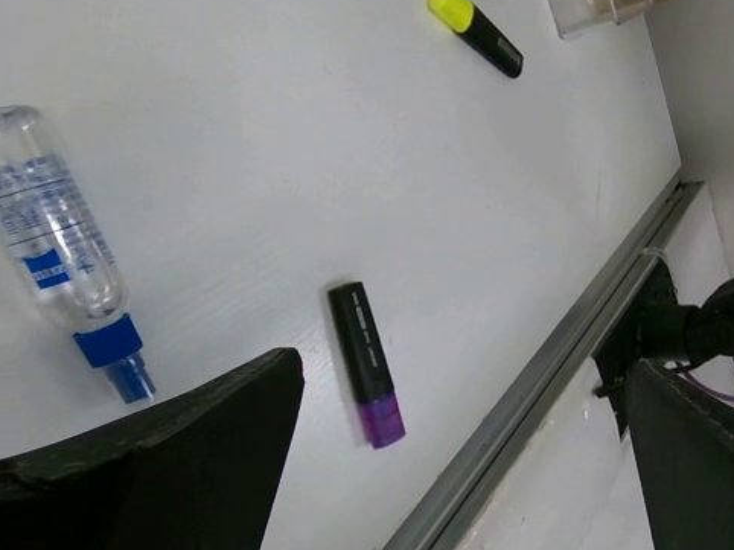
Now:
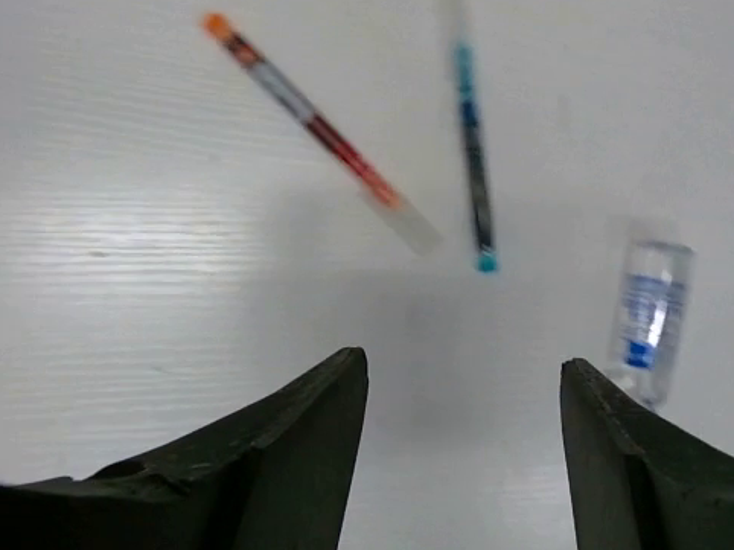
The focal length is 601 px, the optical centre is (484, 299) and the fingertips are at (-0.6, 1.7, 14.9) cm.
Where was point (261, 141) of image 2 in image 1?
out of view
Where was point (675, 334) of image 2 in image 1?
[80, 220]
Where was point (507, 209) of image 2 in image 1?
out of view
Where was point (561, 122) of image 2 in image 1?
out of view
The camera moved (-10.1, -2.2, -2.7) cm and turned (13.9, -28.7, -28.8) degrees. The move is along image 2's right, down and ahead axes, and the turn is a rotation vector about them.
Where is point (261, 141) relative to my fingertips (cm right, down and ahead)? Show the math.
Same point in image 1: out of view, so can't triangulate
Estimated depth ~ 27.2 cm
Right of the camera = (x - centre x) * depth / focal length = (261 - 484) * 27.2 / 601 = -10.1 cm
Down from the camera = (y - centre y) * depth / focal length = (141 - 299) * 27.2 / 601 = -7.2 cm
From the fingertips = (right, down, depth) - fingertips = (-10.1, -7.2, 27.2) - (-0.6, 1.7, 14.9) = (-9.5, -8.9, 12.3) cm
Between the fingers? no
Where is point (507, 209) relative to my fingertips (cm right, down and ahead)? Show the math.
Same point in image 1: out of view, so can't triangulate
Estimated depth ~ 31.1 cm
Right of the camera = (x - centre x) * depth / focal length = (507 - 484) * 31.1 / 601 = 1.2 cm
Down from the camera = (y - centre y) * depth / focal length = (209 - 299) * 31.1 / 601 = -4.7 cm
From the fingertips = (right, down, depth) - fingertips = (1.2, -4.7, 31.1) - (-0.6, 1.7, 14.9) = (1.8, -6.4, 16.2) cm
Between the fingers? no
